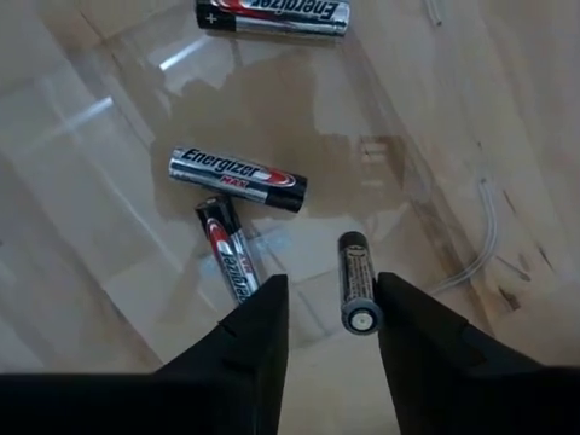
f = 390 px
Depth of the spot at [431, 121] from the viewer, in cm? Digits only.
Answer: 15.0
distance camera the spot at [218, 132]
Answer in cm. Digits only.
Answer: 14.7
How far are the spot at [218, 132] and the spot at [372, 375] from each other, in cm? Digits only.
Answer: 12.7
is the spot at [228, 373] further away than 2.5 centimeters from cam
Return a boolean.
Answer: true
